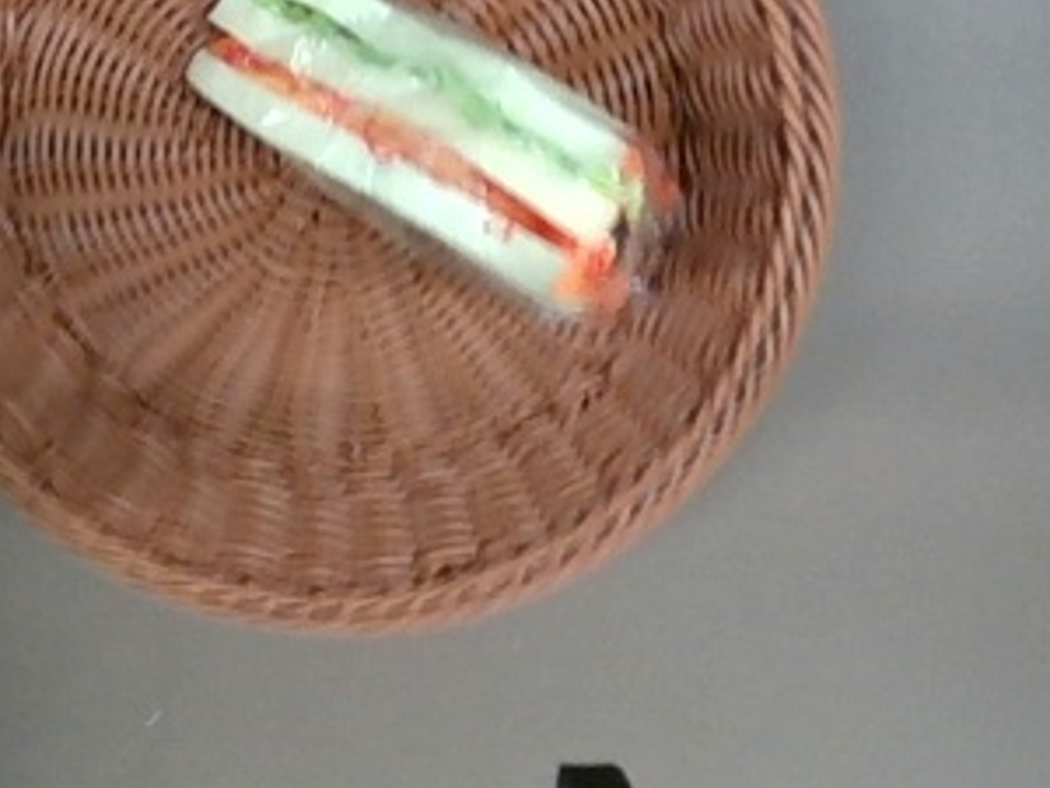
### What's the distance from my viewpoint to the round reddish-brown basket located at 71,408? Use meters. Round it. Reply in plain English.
From where the picture was taken, the round reddish-brown basket located at 71,408 is about 0.45 meters away.

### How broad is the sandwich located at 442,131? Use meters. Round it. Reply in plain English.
From the image, the width of the sandwich located at 442,131 is estimated at 0.05 meters.

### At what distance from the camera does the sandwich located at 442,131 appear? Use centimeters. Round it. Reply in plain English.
Seen from the camera, the sandwich located at 442,131 lies at a depth of 35 centimeters.

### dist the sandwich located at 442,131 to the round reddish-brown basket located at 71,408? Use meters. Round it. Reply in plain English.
Going straight from the sandwich located at 442,131 to the round reddish-brown basket located at 71,408 covers 0.17 meters.

